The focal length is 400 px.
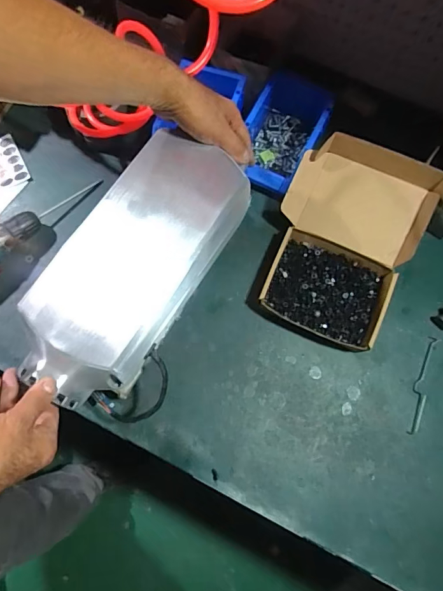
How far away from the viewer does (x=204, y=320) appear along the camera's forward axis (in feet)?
2.033

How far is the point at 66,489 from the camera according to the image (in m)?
0.928

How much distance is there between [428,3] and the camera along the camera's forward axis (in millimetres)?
605

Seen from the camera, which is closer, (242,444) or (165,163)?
(165,163)

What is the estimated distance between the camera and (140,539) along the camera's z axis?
1.155 m

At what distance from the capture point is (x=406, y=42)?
0.664m

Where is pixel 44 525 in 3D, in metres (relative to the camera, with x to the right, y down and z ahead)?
(-0.345, 0.448, 0.758)

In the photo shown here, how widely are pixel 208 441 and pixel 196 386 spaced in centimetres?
8.0

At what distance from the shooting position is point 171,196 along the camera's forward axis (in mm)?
452

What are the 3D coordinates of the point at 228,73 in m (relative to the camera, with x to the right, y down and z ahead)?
(0.011, -0.367, 0.659)

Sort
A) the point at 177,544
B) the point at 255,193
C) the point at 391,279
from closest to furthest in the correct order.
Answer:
the point at 391,279
the point at 255,193
the point at 177,544

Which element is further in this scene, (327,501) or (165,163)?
(327,501)

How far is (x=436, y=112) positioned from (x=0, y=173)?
770 mm

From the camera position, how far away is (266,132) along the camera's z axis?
722 mm

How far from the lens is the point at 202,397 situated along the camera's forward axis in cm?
58.6

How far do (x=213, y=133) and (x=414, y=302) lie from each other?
1.389 ft

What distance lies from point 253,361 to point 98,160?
1.437 feet

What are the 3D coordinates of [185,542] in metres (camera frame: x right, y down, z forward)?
(-0.106, 0.728, 1.160)

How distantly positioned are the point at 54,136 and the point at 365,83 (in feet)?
1.886

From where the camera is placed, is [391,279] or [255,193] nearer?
[391,279]

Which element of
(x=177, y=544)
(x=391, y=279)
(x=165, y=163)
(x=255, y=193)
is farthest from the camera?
(x=177, y=544)

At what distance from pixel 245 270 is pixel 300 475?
1.032 ft

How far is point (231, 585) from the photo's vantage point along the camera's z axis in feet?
3.740
